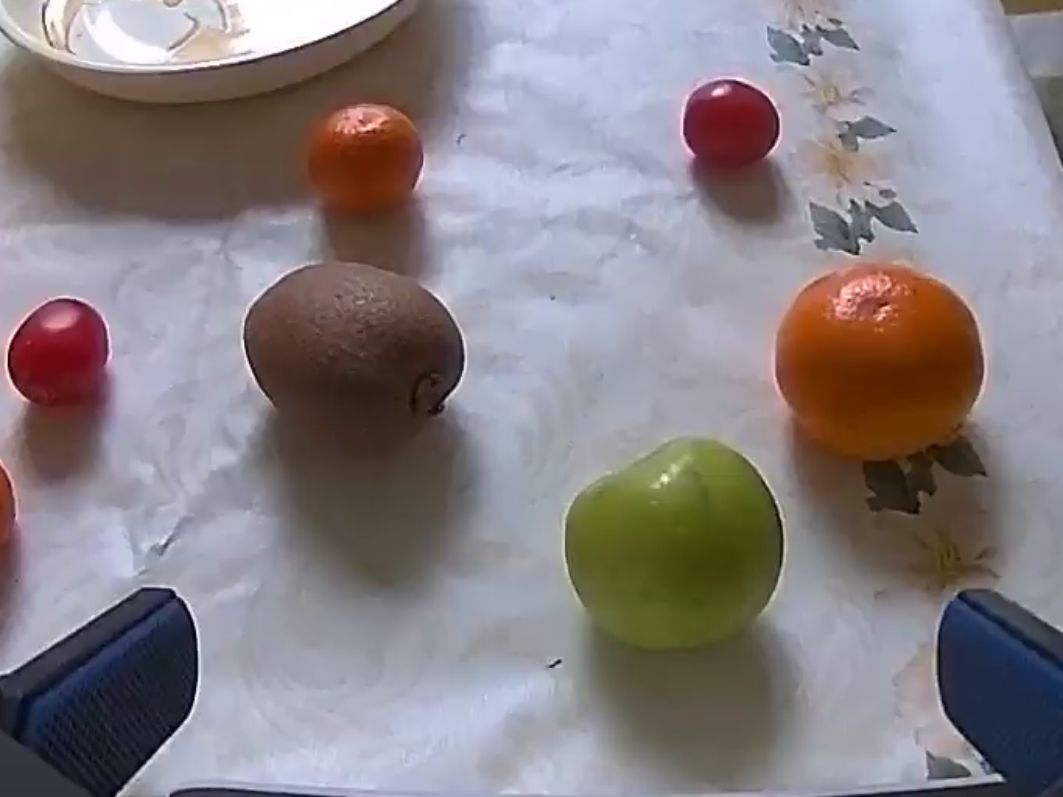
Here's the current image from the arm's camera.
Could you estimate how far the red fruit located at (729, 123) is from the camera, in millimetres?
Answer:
377 millimetres
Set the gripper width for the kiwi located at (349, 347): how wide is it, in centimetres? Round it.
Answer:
6 centimetres
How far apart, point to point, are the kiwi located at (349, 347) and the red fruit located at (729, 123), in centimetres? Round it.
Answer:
16 centimetres
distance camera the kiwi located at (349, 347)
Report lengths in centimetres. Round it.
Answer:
29 centimetres
